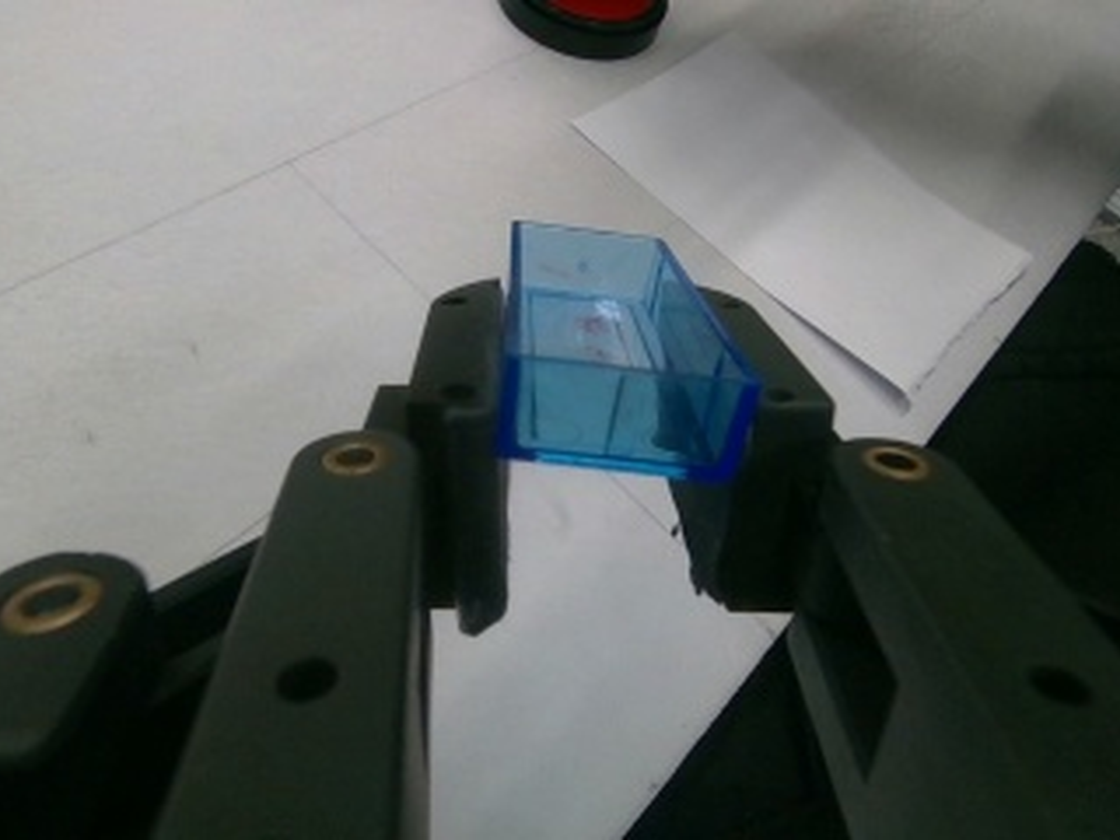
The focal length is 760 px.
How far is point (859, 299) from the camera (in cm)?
26.1
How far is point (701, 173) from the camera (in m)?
0.277
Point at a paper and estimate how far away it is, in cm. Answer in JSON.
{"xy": [845, 236], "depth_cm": 27.6}
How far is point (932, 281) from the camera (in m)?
0.274
